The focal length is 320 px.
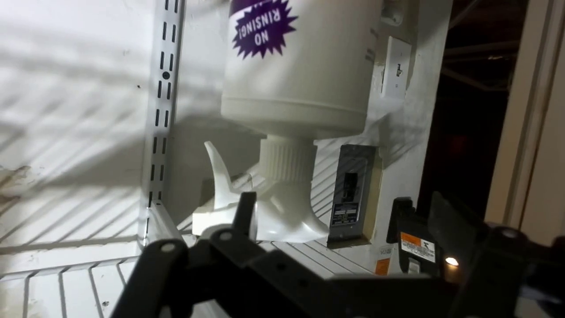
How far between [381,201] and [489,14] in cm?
251.9

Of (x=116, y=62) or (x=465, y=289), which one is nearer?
(x=465, y=289)

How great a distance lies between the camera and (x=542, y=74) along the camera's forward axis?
1.198 m

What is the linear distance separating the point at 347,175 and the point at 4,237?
0.487 m

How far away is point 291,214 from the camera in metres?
0.176

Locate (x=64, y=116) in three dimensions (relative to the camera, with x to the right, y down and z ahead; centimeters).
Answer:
(-22.0, -4.5, 32.4)

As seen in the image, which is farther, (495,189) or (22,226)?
(495,189)

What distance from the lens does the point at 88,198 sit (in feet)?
1.148

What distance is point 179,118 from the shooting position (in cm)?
39.2

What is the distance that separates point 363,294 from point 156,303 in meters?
0.053

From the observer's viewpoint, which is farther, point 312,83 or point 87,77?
point 87,77

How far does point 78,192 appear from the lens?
0.343 m

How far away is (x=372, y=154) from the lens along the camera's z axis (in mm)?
628

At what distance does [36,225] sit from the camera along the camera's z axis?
0.327 m

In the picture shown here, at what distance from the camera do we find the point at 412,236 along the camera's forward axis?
0.361 m

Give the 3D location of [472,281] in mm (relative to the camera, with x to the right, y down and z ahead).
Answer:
(48, 31, 82)

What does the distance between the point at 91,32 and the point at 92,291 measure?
9.93 inches

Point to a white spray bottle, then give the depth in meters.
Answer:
(302,75), 0.142 meters
